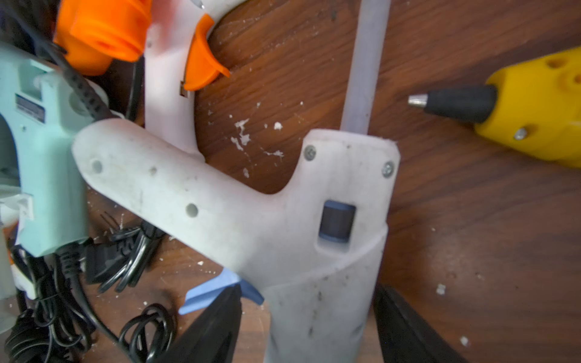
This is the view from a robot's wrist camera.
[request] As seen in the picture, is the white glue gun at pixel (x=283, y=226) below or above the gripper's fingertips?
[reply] Above.
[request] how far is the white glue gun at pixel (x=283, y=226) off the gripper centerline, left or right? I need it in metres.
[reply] 0.012 m to the left.
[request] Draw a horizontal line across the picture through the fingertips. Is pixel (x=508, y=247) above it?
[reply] Yes.
